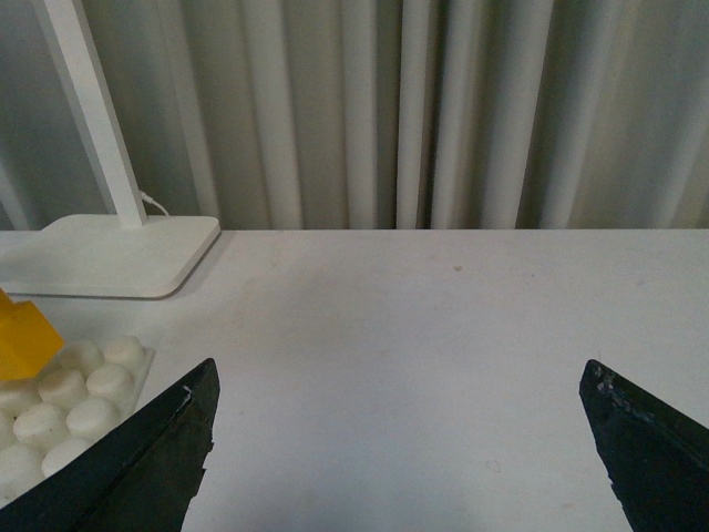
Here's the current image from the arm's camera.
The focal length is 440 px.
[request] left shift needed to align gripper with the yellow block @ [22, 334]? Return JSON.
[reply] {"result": true}
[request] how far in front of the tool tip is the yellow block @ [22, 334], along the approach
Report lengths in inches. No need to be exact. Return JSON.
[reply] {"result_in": 5}
